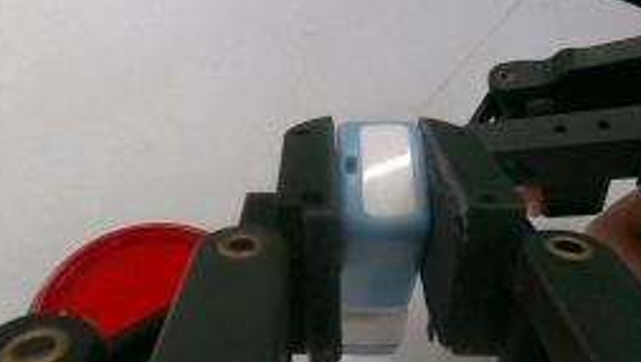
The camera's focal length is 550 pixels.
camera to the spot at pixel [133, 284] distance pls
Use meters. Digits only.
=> 0.193
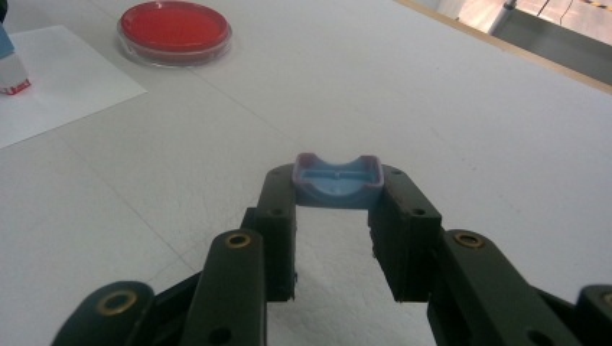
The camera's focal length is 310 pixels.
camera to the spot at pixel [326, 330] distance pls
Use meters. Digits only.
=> 0.123
